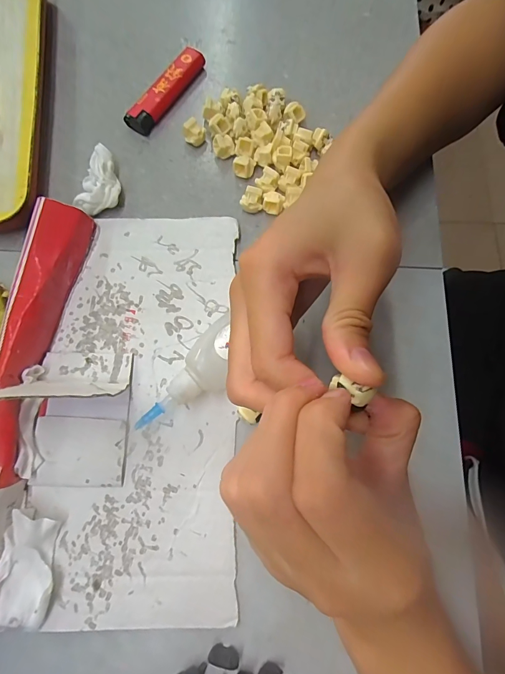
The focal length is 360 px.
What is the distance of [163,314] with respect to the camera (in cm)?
23.2

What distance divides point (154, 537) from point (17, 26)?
376mm

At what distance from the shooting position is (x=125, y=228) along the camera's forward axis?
0.806 ft

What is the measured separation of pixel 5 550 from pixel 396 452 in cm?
20.3

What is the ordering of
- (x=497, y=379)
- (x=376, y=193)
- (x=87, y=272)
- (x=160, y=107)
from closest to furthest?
1. (x=376, y=193)
2. (x=87, y=272)
3. (x=160, y=107)
4. (x=497, y=379)

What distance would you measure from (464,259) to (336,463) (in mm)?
1257

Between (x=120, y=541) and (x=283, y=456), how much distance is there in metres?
0.15

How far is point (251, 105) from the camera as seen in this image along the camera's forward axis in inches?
10.11

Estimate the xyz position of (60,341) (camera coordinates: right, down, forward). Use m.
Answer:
(-0.119, 0.003, 0.224)

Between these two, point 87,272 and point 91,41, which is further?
point 91,41

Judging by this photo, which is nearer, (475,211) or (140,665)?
(140,665)

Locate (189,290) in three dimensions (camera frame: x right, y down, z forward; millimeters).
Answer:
(-41, -30, 236)

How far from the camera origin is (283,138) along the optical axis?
0.26 meters

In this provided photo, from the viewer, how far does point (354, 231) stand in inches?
5.55

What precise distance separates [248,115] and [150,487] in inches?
10.05

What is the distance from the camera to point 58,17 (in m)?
0.30

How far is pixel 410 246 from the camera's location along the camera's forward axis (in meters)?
0.25

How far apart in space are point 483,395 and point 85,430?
0.35 m

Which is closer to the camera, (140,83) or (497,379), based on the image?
(140,83)

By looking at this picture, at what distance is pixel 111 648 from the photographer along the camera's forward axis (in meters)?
0.19

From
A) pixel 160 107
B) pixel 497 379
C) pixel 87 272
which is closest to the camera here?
pixel 87 272

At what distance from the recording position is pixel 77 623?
18.7 cm

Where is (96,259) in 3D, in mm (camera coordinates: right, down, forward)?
(-103, -51, 240)
